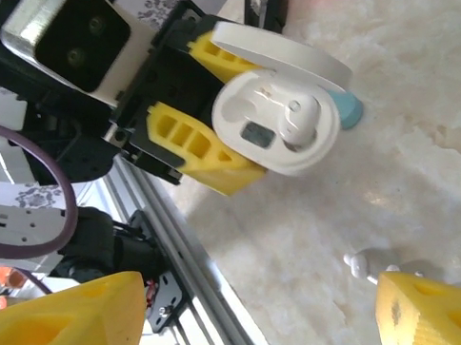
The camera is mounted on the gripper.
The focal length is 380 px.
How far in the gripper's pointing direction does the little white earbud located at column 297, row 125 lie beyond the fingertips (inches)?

Still 2.7 in.

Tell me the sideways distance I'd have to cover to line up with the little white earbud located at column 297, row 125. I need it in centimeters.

Estimate: 1.5 cm right.

